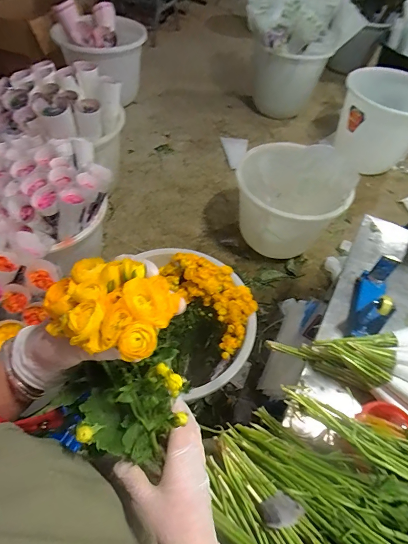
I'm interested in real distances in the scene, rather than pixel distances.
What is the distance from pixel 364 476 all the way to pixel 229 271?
81.0 cm

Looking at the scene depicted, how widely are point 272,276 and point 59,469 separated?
64.51 inches

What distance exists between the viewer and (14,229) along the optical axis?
3.922 ft

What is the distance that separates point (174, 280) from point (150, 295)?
1043 mm

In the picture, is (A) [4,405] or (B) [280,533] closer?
(A) [4,405]

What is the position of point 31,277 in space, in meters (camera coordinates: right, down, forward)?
(-0.598, 0.020, 1.159)

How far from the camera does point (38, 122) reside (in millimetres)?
1456

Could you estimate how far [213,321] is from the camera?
1.36 m

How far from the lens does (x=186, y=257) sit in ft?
4.21

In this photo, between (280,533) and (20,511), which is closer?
(20,511)

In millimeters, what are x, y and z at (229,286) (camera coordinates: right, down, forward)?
(94, 54, 1234)

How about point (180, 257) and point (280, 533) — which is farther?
point (180, 257)

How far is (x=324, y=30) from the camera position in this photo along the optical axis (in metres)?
2.32

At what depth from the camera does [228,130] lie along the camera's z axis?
2.69 meters

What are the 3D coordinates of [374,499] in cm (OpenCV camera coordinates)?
(26.1, 34.8, 51.0)

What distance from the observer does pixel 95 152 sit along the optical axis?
5.302ft

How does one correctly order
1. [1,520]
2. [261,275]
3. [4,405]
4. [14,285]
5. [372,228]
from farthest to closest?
[261,275]
[14,285]
[372,228]
[4,405]
[1,520]

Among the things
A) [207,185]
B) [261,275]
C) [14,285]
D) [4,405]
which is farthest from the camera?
[207,185]

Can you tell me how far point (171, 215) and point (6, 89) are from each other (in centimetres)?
103.1

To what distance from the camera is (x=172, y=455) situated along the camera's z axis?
1.156 feet

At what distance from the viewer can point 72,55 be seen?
7.597ft

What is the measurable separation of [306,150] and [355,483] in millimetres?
1516

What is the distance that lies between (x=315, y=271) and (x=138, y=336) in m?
1.76
